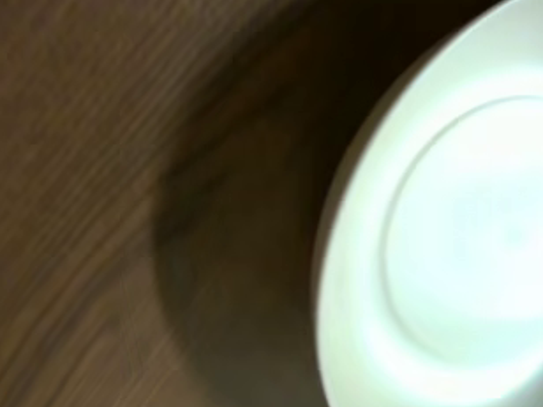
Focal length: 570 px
From the lens, the spot at pixel [480, 103] is about 214 millimeters away.
Of the spot at pixel [499, 273] and the spot at pixel [180, 326], the camera is farther from the spot at pixel [499, 273].
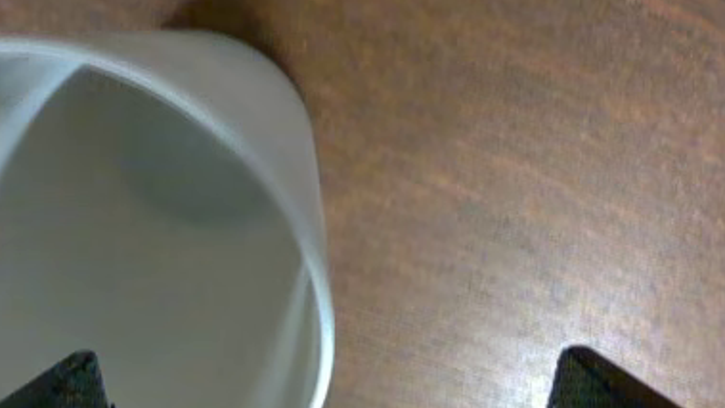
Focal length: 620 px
From the lens, the spot at pixel [448, 73] is about 153 millimeters away.
Of the spot at pixel [479, 238] and the spot at pixel [100, 401], the camera is farther from the spot at pixel [479, 238].
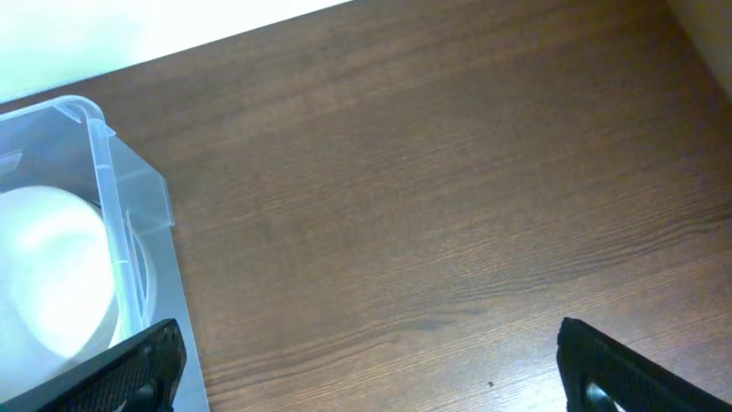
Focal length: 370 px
From the lens, the spot at pixel [188, 322] is about 395 millimeters away.
